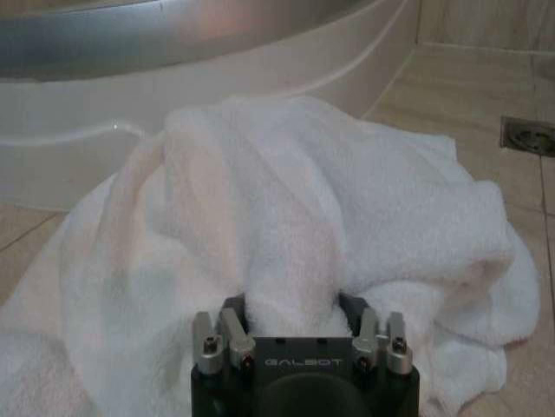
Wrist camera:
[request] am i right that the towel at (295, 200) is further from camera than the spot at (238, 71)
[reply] No.
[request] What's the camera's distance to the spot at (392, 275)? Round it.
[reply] Approximately 20 cm.
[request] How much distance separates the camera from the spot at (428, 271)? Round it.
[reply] About 19 cm.
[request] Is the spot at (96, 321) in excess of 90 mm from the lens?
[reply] Yes.
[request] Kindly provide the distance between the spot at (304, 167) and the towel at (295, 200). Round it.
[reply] ~4 cm
